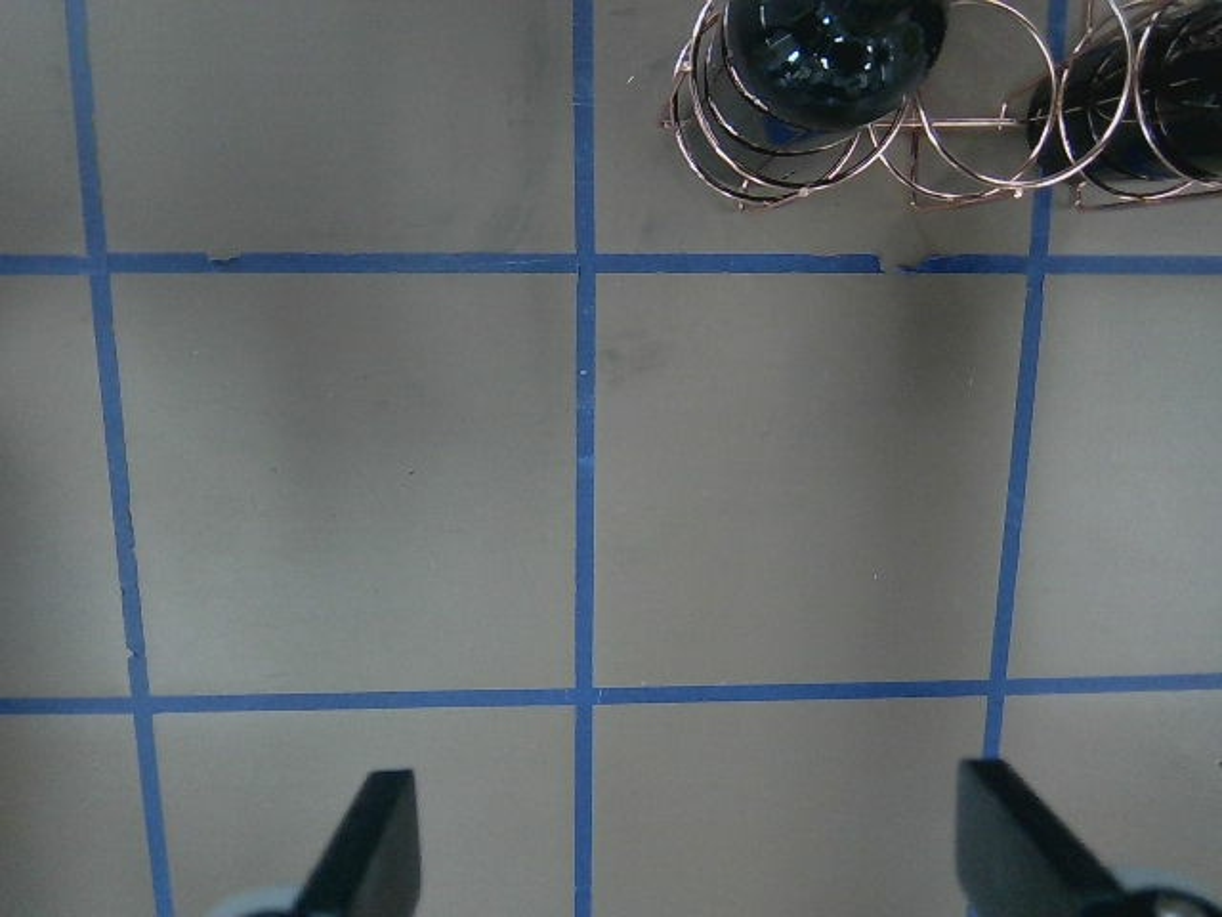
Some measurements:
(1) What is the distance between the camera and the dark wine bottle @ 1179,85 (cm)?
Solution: 32.5
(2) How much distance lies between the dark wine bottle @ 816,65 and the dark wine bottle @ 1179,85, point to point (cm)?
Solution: 15.5
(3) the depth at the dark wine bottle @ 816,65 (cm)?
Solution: 27.6
